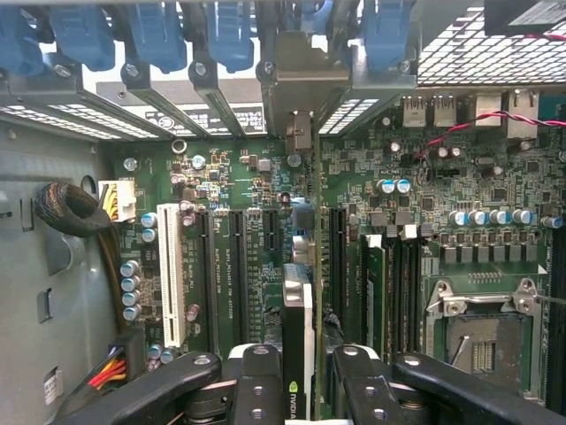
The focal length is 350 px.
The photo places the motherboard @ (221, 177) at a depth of 8 inches.
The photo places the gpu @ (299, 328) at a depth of 5 inches.
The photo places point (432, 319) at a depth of 9 inches.
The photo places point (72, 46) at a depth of 4 inches.
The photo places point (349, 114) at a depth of 6 inches.
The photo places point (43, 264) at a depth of 6 inches.
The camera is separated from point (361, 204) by 9 inches.
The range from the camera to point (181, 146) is 8 inches.
